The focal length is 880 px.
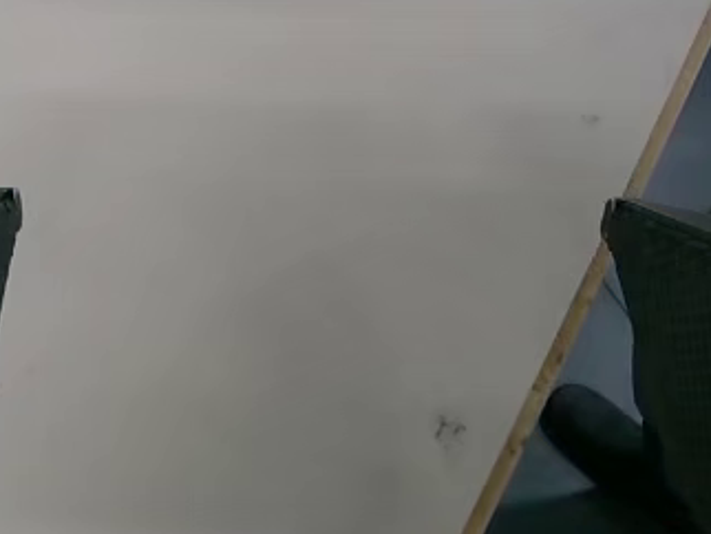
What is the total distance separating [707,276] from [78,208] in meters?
0.099

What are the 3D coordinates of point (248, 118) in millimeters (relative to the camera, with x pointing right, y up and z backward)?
(-20, 27, -155)

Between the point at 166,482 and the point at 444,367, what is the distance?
43 millimetres

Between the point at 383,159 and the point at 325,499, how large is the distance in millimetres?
59

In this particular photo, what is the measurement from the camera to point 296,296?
0.137 metres

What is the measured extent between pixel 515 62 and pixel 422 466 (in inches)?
3.14

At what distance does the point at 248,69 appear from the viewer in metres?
0.162

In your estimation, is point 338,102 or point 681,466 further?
point 338,102

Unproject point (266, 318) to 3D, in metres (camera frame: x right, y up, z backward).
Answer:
(-0.014, -0.008, -0.135)

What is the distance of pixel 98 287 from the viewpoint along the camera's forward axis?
0.447 ft

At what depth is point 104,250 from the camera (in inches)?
5.51

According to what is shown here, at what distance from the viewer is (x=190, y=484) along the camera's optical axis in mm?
121

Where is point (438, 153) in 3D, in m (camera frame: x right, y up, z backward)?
(0.014, 0.020, -0.153)

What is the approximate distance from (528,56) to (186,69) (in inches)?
2.56

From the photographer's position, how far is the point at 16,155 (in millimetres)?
149

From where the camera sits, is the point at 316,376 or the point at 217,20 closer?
the point at 316,376

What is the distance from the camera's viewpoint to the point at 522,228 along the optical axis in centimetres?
14.5

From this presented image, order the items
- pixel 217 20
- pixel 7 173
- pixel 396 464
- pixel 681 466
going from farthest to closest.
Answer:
pixel 217 20
pixel 7 173
pixel 396 464
pixel 681 466

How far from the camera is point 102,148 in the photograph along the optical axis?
15.1 cm

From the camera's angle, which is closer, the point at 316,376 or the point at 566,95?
the point at 316,376

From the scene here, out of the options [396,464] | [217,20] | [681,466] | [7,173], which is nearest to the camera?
[681,466]

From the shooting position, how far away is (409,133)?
15.5cm

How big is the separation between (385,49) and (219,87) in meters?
0.033
